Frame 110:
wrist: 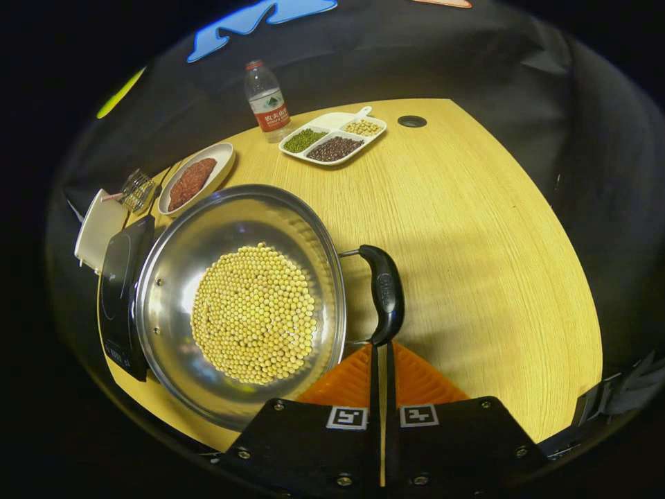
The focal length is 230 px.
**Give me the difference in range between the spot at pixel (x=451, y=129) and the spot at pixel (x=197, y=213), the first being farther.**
Approximately 6.0 cm.

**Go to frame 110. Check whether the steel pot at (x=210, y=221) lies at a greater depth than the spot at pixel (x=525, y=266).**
Yes.

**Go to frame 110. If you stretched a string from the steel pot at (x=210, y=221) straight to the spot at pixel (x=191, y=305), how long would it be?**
Approximately 12.3 cm.

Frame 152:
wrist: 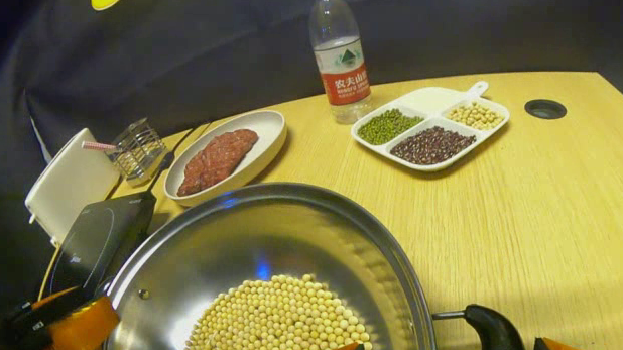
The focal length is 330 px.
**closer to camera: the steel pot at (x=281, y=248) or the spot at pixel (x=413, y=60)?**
The steel pot at (x=281, y=248).

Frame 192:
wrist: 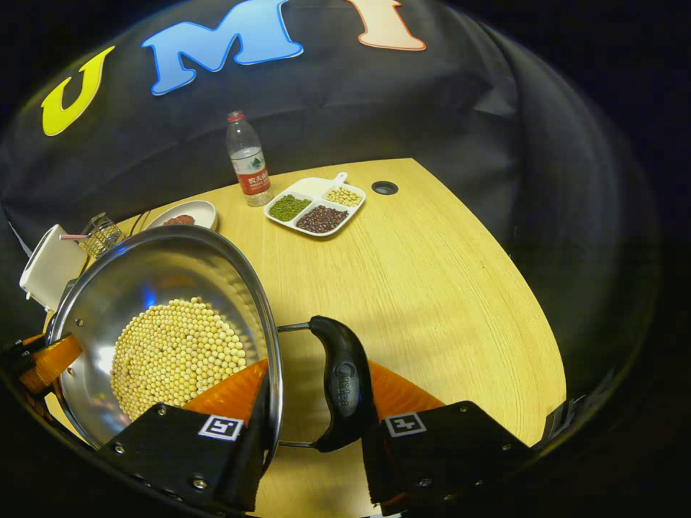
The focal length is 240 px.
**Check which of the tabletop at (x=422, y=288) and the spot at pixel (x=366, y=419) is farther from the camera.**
The tabletop at (x=422, y=288).

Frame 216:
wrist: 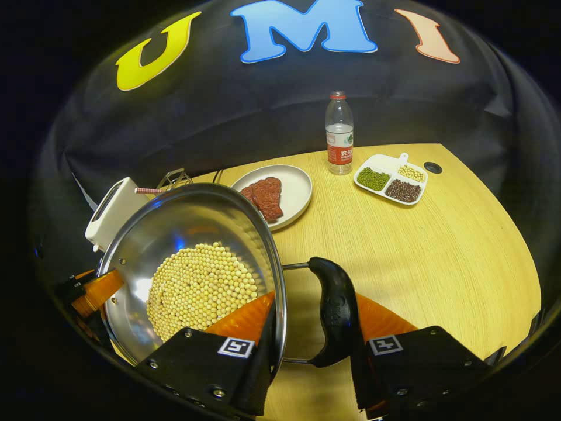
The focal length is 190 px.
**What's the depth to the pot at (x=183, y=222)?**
Approximately 20.8 cm.

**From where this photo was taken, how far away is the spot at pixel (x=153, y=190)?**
Approximately 38.6 cm.

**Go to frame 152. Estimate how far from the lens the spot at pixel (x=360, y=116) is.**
Approximately 43.1 cm.

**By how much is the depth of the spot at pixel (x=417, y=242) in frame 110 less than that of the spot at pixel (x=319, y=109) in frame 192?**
18.9 cm.

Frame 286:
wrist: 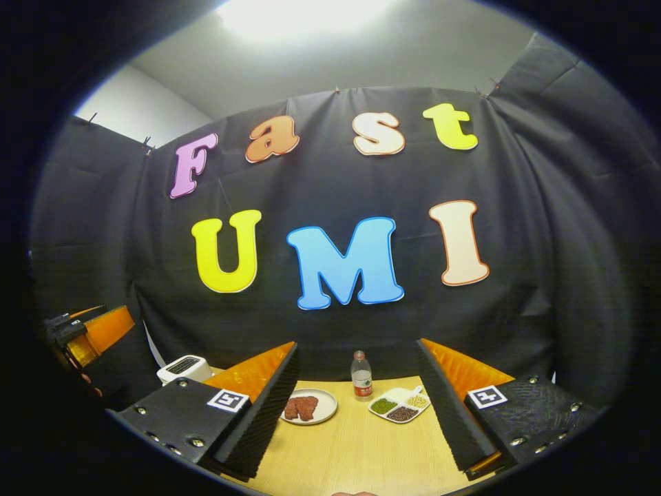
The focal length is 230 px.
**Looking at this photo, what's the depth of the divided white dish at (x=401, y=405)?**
Approximately 45.7 cm.

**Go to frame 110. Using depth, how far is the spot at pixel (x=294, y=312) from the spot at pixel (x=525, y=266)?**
Approximately 24.3 cm.

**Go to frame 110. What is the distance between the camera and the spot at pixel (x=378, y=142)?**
Approximately 30.8 cm.

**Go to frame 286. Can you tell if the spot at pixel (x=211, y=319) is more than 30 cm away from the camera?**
Yes.

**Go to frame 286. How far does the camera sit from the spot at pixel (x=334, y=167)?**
Approximately 69.9 cm.

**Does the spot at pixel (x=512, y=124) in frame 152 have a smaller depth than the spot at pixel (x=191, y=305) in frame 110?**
No.

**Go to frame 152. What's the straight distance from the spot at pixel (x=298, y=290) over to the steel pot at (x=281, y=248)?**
Approximately 3.9 cm.

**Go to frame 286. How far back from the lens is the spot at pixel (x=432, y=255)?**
Approximately 62.5 cm.

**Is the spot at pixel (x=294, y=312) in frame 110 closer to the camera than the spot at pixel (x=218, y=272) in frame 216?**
No.

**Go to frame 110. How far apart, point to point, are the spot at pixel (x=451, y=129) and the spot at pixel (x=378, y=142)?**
Approximately 13.8 cm.

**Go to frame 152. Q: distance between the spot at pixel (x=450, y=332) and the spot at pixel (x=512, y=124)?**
Approximately 27.4 cm.

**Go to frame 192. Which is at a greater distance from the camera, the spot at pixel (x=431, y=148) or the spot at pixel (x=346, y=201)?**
The spot at pixel (x=431, y=148).

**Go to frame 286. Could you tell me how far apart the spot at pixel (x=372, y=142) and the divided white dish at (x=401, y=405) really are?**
Approximately 97.4 cm.

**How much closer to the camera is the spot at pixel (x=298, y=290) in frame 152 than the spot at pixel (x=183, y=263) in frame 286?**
49.8 cm.

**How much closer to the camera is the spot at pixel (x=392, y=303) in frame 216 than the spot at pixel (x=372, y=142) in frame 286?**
49.2 cm.

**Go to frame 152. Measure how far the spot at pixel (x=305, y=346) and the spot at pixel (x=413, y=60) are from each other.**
Approximately 47.7 cm.

